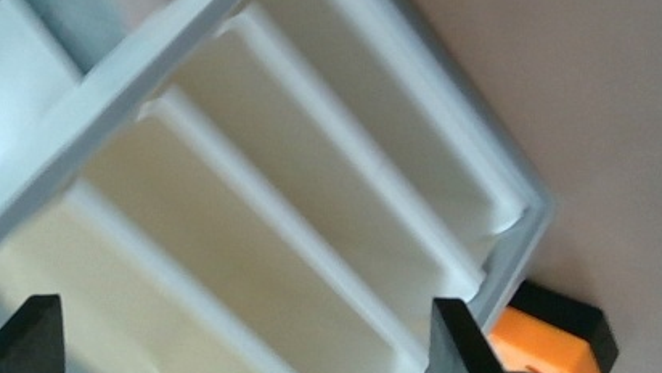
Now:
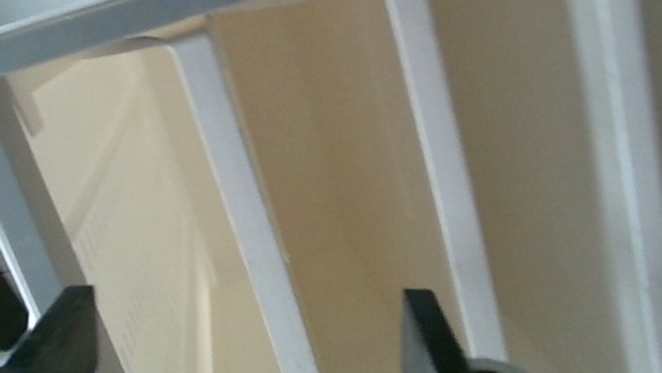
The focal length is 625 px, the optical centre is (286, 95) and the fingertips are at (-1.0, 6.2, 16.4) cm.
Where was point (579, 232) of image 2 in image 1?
[343, 171]
